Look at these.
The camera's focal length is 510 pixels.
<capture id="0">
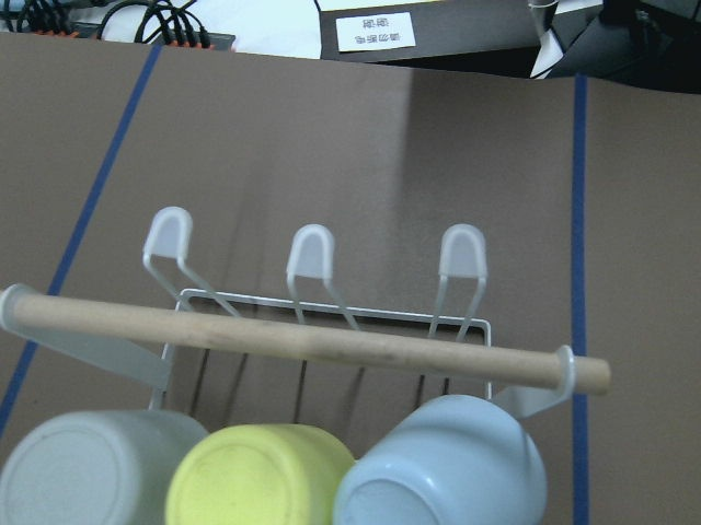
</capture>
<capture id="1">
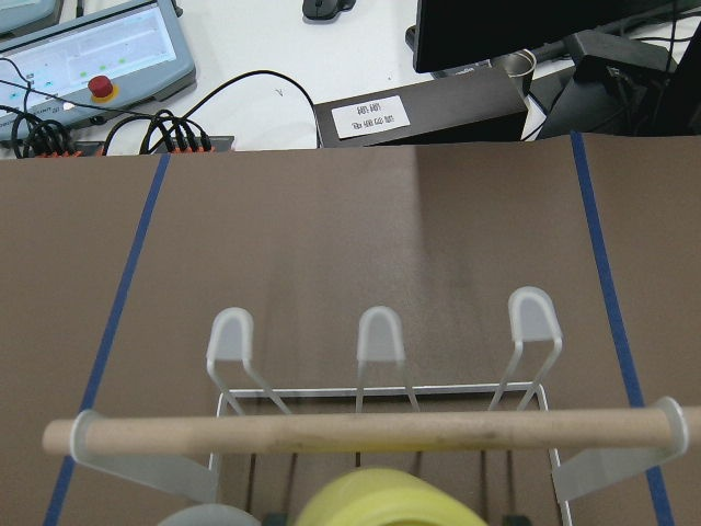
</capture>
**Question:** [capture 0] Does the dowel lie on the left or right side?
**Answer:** left

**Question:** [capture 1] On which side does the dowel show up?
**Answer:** right

